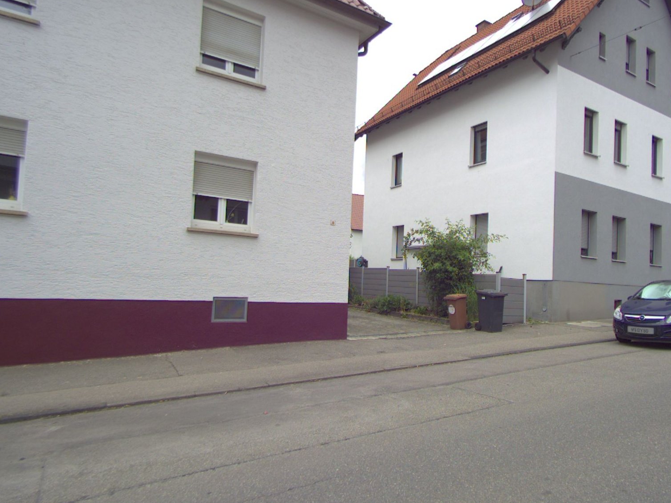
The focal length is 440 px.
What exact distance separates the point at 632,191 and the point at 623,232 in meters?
1.60

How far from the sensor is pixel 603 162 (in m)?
14.8

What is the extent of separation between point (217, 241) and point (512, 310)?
28.5 ft

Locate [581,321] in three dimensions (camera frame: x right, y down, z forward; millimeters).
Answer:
(7268, 1978, 12714)

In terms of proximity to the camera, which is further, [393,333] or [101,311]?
[393,333]

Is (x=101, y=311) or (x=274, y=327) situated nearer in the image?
(x=101, y=311)

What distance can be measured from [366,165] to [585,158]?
10592 millimetres

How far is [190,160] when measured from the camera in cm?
820

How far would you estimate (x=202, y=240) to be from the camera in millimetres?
8218

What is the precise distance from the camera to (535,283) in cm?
1357

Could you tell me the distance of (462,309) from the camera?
11.7m

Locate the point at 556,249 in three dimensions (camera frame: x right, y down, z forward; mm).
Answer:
(6833, -63, 13389)

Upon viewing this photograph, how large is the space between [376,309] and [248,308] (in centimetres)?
780

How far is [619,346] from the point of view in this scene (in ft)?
29.4

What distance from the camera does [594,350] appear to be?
334 inches

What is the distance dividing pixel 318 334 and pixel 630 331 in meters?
6.78

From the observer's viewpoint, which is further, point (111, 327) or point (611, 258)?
point (611, 258)

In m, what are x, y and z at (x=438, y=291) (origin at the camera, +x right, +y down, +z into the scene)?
(3.18, 1.19, 13.36)

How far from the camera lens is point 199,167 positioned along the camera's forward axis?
8353 mm

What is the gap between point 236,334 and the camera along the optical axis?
8.50 metres

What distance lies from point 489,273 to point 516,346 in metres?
3.84

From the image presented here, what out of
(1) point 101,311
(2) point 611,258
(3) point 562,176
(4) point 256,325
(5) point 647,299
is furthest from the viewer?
(2) point 611,258

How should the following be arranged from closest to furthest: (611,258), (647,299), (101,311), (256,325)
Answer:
(101,311) < (256,325) < (647,299) < (611,258)
